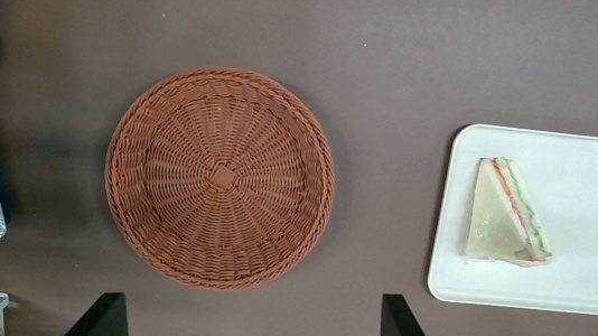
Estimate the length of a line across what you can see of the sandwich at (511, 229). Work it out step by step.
True size ≈ 12.5 cm
Edge pixels: (507, 261), (520, 172)
Apparent size = √((520 − 507)² + (261 − 172)²) = 90 px
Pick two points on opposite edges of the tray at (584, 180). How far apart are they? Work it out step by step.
True size ≈ 26.6 cm
Edge pixels: (535, 308), (551, 132)
Apparent size = √((551 − 535)² + (308 − 132)²) = 177 px
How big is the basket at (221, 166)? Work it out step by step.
True size ≈ 29.1 cm
Edge pixels: (105, 178), (334, 178)
Apparent size = 334 − 105 = 229 px
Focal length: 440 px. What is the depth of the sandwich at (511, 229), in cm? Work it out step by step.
Distance = focal length × true size ÷ apparent size = 440 × 12.5 ÷ 90 = 61.1 cm
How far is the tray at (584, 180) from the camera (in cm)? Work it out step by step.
Distance = focal length × true size ÷ apparent size = 440 × 26.6 ÷ 177 = 66.1 cm
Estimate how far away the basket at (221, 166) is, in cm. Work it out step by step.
Distance = focal length × true size ÷ apparent size = 440 × 29.1 ÷ 229 = 55.9 cm
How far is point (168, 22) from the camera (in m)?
0.566
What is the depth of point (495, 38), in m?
0.574
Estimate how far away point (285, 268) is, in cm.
57.6
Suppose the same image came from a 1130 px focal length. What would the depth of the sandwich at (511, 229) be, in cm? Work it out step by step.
Distance = focal length × true size ÷ apparent size = 1130 × 12.5 ÷ 90 = 156.9 cm
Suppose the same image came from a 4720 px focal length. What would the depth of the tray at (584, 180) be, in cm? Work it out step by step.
Distance = focal length × true size ÷ apparent size = 4720 × 26.6 ÷ 177 = 709.3 cm
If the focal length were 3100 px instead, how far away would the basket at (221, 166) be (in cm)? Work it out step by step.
Distance = focal length × true size ÷ apparent size = 3100 × 29.1 ÷ 229 = 393.9 cm
